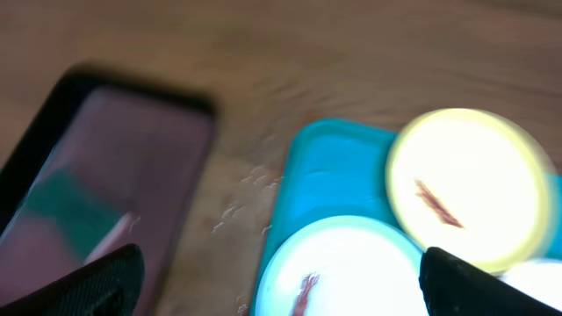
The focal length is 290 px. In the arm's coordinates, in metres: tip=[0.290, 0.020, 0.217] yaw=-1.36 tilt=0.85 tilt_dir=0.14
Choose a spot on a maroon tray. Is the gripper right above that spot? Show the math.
Maroon tray: pixel (132, 150)
Spot straight below the gripper: (263, 271)
Offset right in the image: about -0.158 m
Offset up in the image: about 0.131 m
Image right, in the arm's axes = (cos(yaw), sin(yaw)) = (cos(-1.36), sin(-1.36)) = (0.209, -0.978)
Image up, in the arm's axes = (-sin(yaw), cos(yaw)) = (0.978, 0.209)
Move = offset right * image right + offset up * image up = -0.158 * (0.209, -0.978) + 0.131 * (0.978, 0.209) = (0.095, 0.182) m
Target = tip + move = (0.290, 0.020) + (0.095, 0.182) = (0.385, 0.202) m
Length of the move = sqrt(0.095^2 + 0.182^2) = 0.205 m
Lined up (within 0.02 m)? 0.205 >= 0.02, so no
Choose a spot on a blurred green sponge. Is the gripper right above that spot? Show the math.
Blurred green sponge: pixel (65, 215)
Spot straight below the gripper: (263, 271)
Offset right in the image: about -0.215 m
Offset up in the image: about 0.053 m
Image right, in the arm's axes = (cos(yaw), sin(yaw)) = (cos(-1.36), sin(-1.36)) = (0.209, -0.978)
Image up, in the arm's axes = (-sin(yaw), cos(yaw)) = (0.978, 0.209)
Move = offset right * image right + offset up * image up = -0.215 * (0.209, -0.978) + 0.053 * (0.978, 0.209) = (0.007, 0.221) m
Target = tip + move = (0.290, 0.020) + (0.007, 0.221) = (0.297, 0.241) m
Length of the move = sqrt(0.007^2 + 0.221^2) = 0.221 m
Lined up (within 0.02 m)? 0.221 >= 0.02, so no
